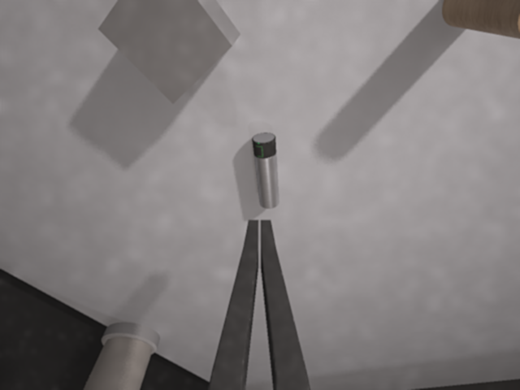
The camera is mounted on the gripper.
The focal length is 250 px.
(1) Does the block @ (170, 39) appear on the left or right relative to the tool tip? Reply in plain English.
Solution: Aligning the TCP with the block @ (170, 39) requires a shift to the left.
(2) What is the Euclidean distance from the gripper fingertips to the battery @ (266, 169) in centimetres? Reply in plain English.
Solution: Right now, the battery @ (266, 169) is 6.2 centimetres from the gripper tips.
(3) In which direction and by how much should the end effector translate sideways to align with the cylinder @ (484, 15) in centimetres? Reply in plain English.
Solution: With respect to the gripper tips, the lateral displacement of the cylinder @ (484, 15) is 10.6 centimetres to the right.
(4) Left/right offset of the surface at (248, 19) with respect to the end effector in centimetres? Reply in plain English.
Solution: For the fingers to line up with the surface at (248, 19), the hand should shift 0.7 centimetres to the left.
